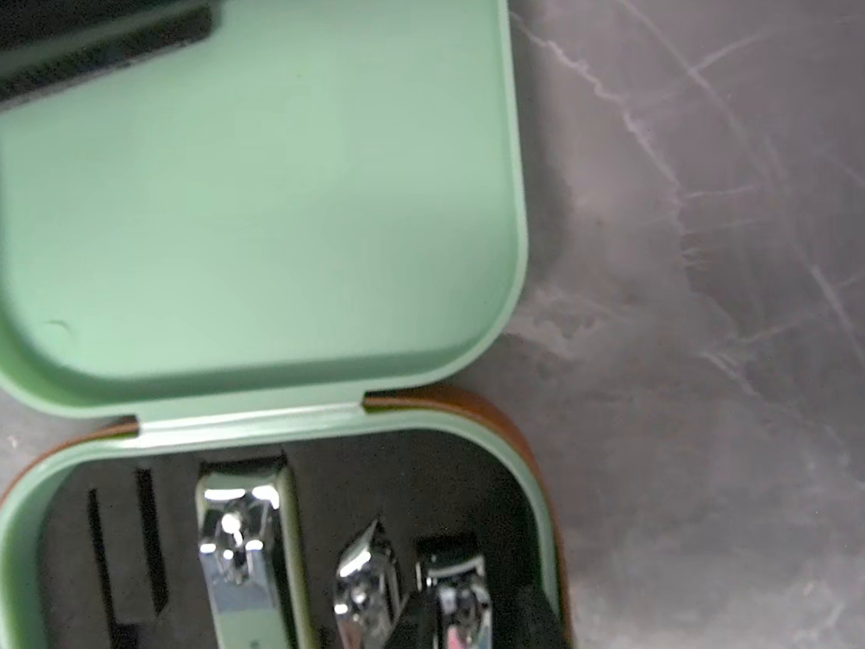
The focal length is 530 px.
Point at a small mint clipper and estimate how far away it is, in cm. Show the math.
Pixel: (245, 496)
Opposite edges: (218, 640), (311, 625)
Apparent size = √((311 − 218)² + (640 − 625)²) = 94 px
True size ≈ 1.8 cm
Distance = focal length × true size / apparent size = 530 × 1.8 / 94 = 10.1 cm
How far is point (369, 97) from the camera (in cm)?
10.1
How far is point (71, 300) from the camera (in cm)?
9.9
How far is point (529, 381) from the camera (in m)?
0.117
